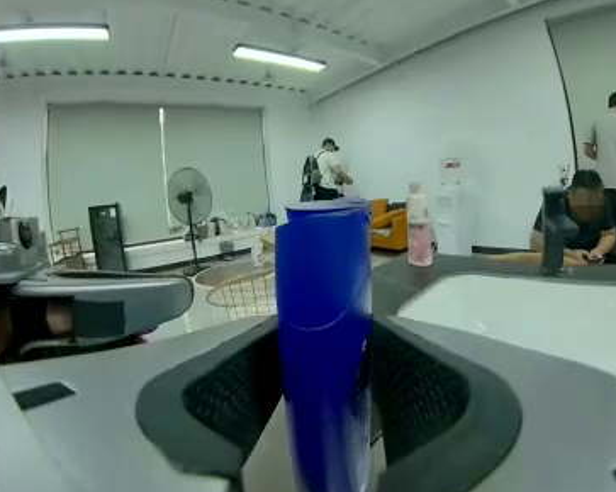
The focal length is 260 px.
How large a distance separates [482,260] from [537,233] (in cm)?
111.8

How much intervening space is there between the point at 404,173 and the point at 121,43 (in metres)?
3.885

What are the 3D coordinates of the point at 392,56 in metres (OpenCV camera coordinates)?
(1.096, -2.450, 2.638)

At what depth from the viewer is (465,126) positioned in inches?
92.57

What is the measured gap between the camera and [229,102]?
3615 millimetres

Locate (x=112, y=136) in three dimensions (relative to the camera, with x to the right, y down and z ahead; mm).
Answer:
(-2798, -1396, 2944)

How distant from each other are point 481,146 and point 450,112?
1.841ft

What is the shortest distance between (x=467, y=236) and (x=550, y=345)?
2.649 meters

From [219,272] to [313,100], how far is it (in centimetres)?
382.4

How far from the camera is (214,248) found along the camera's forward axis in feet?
12.325

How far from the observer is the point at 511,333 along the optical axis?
32.8cm

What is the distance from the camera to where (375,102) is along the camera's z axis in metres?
3.256

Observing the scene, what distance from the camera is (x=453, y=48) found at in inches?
83.19

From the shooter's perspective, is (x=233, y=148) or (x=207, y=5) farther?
(x=233, y=148)

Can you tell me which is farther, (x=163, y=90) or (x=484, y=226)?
(x=163, y=90)

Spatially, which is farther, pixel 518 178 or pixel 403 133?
pixel 403 133

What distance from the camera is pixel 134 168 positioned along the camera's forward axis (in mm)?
3212

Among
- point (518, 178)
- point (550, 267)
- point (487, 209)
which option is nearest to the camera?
point (550, 267)

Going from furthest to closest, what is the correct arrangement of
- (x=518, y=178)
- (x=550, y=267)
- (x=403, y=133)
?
(x=403, y=133) → (x=518, y=178) → (x=550, y=267)

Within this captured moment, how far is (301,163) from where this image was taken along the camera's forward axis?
14.651ft

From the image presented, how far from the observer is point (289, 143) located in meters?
4.286

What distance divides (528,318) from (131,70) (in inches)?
169.76

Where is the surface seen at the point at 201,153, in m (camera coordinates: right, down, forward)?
(-1.696, -1.382, 3.679)
